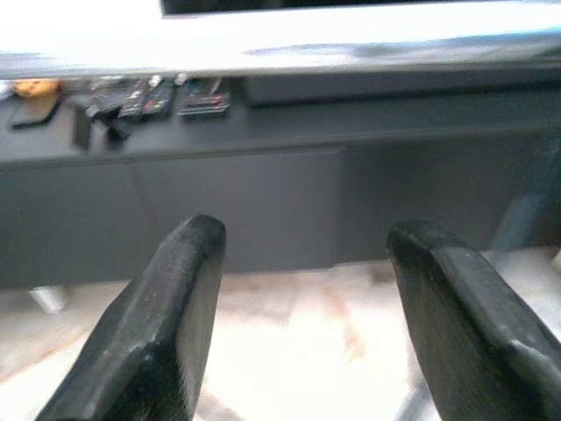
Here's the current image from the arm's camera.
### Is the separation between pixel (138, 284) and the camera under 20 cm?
Yep.

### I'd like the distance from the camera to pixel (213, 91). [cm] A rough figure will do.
About 78 cm.

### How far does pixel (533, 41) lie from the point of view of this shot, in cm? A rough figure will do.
Approximately 13 cm.

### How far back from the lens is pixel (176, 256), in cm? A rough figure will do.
7 cm, roughly.

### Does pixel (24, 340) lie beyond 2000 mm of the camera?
Nope.

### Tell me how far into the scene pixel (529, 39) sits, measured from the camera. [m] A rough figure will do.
Maybe 0.13 m.

